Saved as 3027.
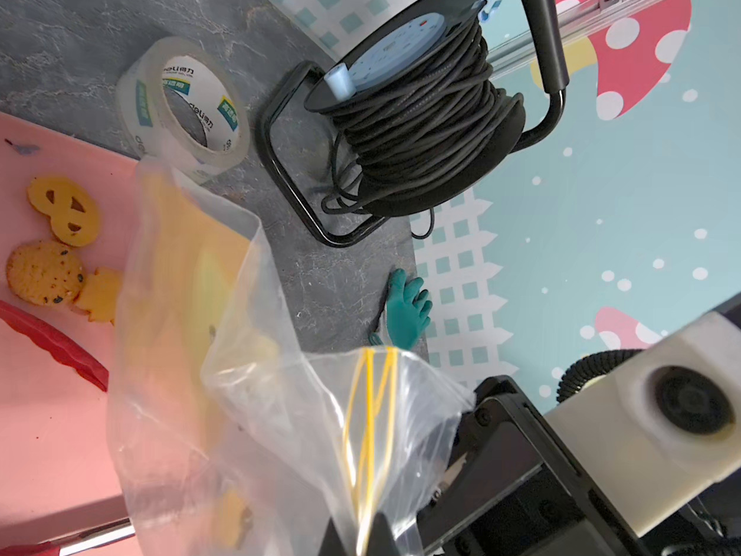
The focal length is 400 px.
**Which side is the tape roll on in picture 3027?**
left

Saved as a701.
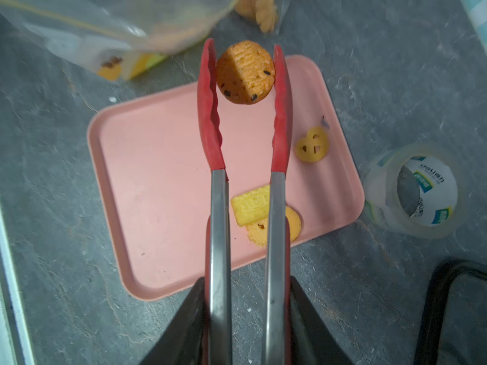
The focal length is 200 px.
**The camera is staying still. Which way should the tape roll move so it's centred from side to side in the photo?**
left

